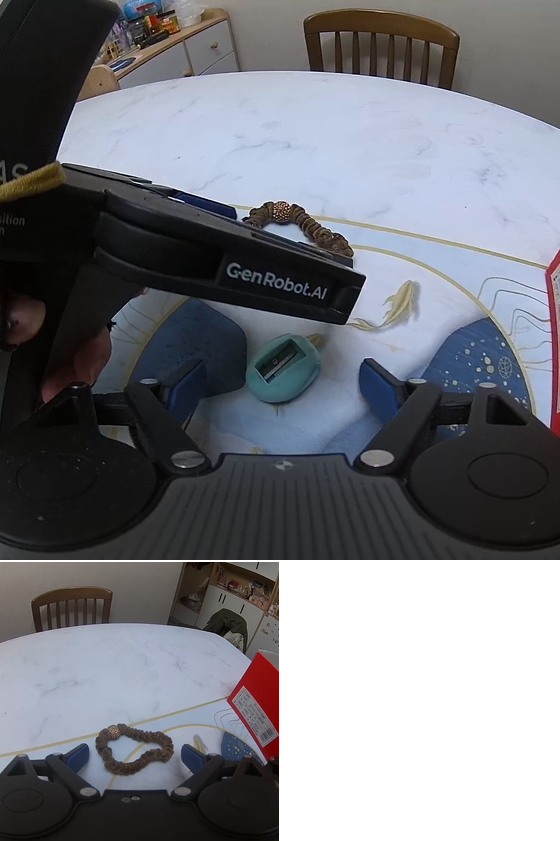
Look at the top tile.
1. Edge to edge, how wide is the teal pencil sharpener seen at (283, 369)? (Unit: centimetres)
Looks like 4.0 cm.
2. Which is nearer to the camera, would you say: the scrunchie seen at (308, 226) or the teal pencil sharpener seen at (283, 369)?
It's the teal pencil sharpener.
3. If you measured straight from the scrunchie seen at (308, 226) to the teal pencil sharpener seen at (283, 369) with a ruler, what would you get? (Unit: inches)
Looks like 4.1 in.
